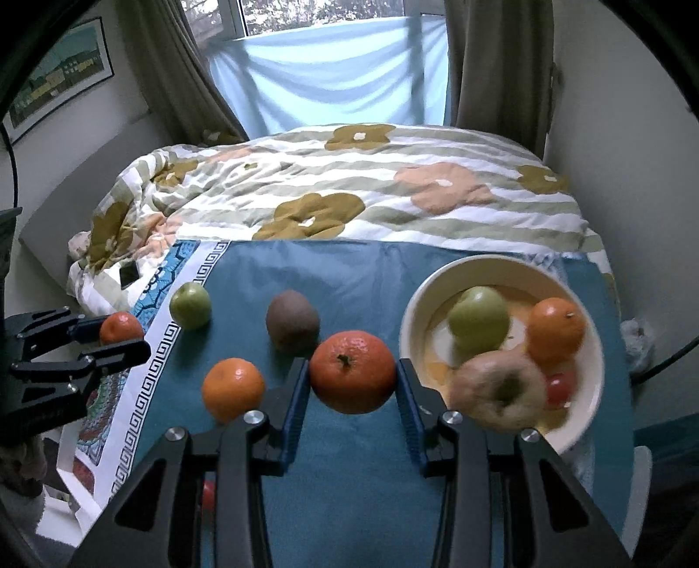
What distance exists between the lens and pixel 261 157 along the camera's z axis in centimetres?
93.5

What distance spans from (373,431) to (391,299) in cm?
13.1

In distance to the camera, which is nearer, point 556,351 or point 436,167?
point 556,351

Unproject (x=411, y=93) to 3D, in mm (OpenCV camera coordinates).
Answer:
(322, -1068, 1070)

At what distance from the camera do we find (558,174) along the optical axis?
687 mm

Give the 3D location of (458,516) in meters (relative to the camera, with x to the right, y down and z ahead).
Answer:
(0.024, 0.047, 0.040)

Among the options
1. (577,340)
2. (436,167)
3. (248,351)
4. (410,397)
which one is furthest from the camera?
(436,167)

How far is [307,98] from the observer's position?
3.792 ft

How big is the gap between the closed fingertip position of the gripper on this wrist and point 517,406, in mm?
107

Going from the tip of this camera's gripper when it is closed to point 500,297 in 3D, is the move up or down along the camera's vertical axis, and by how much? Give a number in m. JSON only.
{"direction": "up", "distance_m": 0.037}

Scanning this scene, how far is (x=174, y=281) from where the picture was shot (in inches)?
12.98

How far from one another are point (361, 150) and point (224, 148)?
0.721m

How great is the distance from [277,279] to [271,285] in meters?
0.010

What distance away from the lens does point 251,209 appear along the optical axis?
2.468 feet

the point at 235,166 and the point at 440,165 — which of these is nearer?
the point at 440,165

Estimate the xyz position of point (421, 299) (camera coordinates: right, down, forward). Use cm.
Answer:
(6.1, 0.1, 22.4)

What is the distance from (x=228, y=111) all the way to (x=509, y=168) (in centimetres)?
148.6

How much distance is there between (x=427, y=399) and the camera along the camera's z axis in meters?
0.086

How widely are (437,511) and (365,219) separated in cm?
60.2

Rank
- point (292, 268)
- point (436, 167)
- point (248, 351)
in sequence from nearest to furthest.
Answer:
point (248, 351), point (292, 268), point (436, 167)

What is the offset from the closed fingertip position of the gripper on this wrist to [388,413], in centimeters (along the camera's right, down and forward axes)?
(3.0, 5.6, 7.2)

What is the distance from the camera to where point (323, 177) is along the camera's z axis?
31.02 inches

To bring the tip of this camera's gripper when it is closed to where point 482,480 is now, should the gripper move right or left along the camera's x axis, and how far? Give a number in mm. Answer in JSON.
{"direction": "right", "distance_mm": 31}

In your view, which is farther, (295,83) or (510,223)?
(295,83)

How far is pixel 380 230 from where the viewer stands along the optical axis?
608 millimetres

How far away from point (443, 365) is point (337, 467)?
12.2 cm

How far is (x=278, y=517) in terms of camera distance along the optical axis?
15.4 centimetres
